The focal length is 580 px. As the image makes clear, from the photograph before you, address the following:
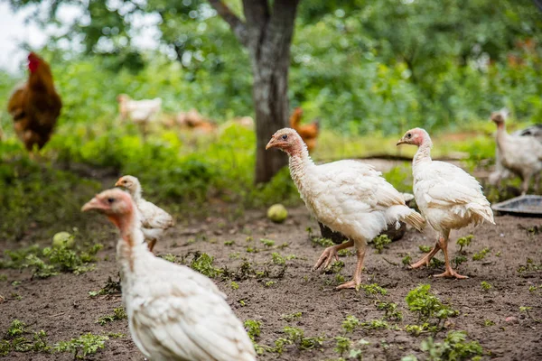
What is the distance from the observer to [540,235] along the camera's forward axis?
638 cm

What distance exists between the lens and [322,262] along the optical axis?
534 centimetres

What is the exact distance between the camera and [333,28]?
51.3ft

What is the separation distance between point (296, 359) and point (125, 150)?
25.7 ft

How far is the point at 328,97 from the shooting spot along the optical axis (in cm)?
1571

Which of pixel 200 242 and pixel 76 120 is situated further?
pixel 76 120

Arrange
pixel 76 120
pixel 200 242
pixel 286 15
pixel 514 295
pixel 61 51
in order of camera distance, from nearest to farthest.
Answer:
pixel 514 295 → pixel 200 242 → pixel 286 15 → pixel 76 120 → pixel 61 51

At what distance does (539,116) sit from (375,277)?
750 centimetres

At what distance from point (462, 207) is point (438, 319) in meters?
1.29

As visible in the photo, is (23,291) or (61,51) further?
(61,51)

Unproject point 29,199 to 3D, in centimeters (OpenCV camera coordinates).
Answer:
(-359, 28, 861)

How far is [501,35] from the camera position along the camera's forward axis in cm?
1587

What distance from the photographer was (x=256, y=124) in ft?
28.9

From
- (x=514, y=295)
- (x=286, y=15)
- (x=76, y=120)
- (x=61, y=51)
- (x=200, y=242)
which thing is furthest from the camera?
(x=61, y=51)

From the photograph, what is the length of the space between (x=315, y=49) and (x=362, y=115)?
85.5 inches

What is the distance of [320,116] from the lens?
50.4ft

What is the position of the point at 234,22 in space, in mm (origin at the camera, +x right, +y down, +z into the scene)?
(-558, -2418, 8828)

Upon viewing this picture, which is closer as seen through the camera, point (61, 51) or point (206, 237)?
point (206, 237)

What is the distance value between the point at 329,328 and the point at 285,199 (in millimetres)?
4391

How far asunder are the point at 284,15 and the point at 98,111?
7.23m

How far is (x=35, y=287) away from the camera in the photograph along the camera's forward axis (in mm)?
5609

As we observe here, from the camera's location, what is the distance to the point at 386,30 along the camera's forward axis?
15992 millimetres

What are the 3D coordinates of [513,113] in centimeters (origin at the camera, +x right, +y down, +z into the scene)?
(624, -173, 1490)
